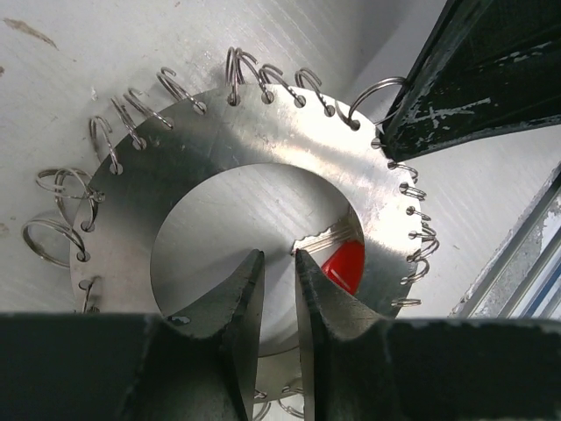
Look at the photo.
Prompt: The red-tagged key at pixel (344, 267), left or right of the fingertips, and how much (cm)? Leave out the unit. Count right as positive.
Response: +2.9

